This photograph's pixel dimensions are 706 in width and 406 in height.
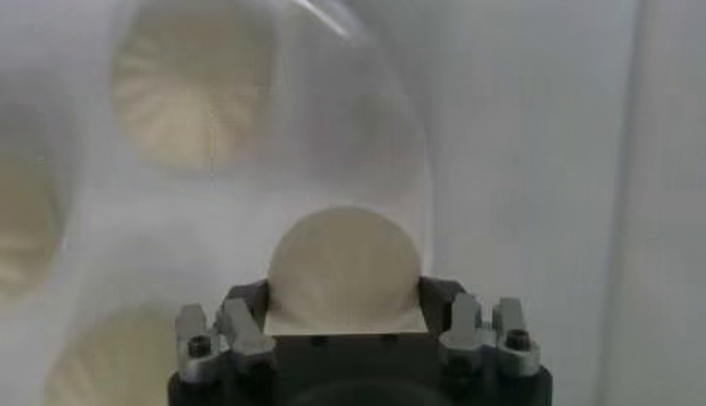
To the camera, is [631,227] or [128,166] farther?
[631,227]

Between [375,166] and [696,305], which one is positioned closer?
[375,166]

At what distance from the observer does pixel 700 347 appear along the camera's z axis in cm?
34.9

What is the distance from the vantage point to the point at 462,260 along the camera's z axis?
30.6 cm

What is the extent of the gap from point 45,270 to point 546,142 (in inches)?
11.58

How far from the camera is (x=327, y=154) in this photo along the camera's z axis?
267 millimetres

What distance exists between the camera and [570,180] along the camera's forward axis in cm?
32.0

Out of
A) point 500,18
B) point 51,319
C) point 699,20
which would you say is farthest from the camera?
point 699,20

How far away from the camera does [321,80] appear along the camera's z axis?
25.7 centimetres

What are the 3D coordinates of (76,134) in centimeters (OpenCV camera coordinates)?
(-13.6, -3.4, 23.3)

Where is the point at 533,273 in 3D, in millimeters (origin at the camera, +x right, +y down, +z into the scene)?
(116, 45, 322)

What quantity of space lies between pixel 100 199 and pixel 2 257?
53 millimetres

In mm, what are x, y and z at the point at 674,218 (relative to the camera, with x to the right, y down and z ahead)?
(218, 10, 339)

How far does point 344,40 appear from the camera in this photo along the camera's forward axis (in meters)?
0.25

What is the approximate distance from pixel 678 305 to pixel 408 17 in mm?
271

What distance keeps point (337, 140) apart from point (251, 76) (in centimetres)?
5.7

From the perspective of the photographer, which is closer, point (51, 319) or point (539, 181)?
point (51, 319)

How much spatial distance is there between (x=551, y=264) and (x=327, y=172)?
16.4 cm

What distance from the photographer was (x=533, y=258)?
321mm

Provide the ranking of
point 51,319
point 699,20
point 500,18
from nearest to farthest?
point 51,319
point 500,18
point 699,20

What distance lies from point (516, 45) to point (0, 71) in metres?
0.28

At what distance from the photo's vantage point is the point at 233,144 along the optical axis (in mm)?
255

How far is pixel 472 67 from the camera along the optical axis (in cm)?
29.1
